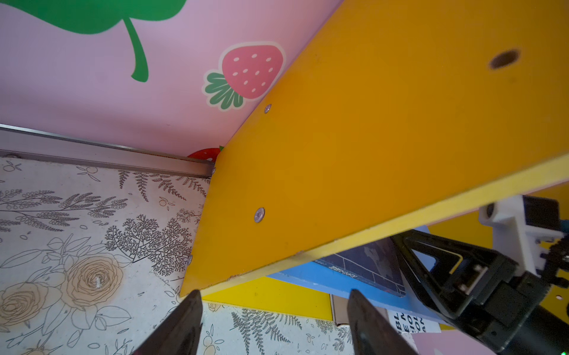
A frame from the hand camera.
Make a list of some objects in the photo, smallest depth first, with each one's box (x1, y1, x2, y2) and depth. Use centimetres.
1. yellow shelf: [181, 0, 569, 295]; 8.7 cm
2. red strawberry object: [203, 43, 285, 110]; 21.9 cm
3. yellow shelf: [203, 277, 333, 321]; 26.4 cm
4. red strawberry object: [188, 148, 220, 162]; 32.1 cm

